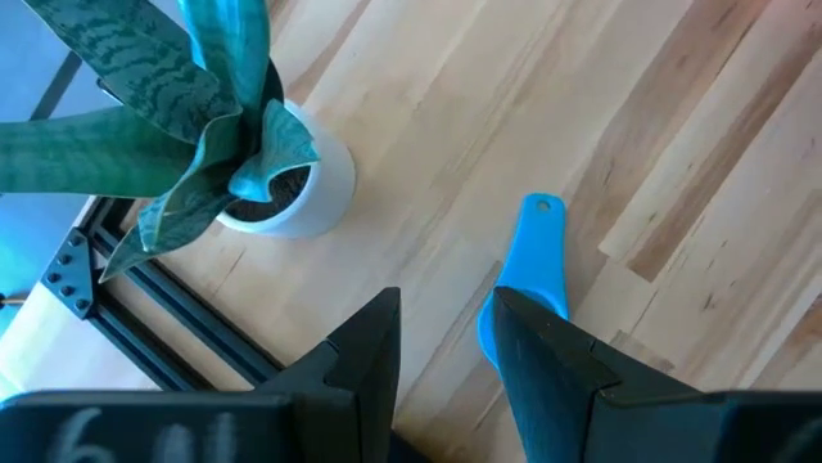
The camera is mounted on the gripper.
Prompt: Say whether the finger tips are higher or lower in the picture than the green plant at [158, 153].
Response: lower

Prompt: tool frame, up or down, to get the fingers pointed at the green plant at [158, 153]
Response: up

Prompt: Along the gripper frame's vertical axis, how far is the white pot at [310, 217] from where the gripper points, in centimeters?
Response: down by 3.6

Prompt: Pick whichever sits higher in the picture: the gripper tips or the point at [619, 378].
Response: the gripper tips

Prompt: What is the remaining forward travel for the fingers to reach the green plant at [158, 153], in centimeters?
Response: 13.1

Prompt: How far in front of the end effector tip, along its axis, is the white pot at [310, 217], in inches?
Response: 7.6

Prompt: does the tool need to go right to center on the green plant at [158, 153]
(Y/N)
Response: N

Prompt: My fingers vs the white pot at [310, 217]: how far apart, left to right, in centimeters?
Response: left by 8.6

